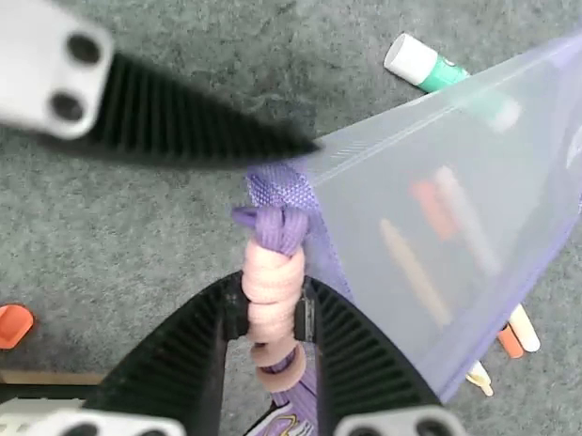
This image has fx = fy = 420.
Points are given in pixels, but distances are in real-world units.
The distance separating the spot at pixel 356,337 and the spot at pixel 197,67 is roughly 17.2 centimetres.
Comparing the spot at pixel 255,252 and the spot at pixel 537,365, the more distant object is the spot at pixel 537,365.
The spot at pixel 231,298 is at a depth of 11.7 centimetres.
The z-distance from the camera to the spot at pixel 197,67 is 22.1 centimetres.
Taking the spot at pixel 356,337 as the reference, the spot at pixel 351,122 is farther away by 13.8 centimetres.
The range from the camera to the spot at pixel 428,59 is 22.3 centimetres.
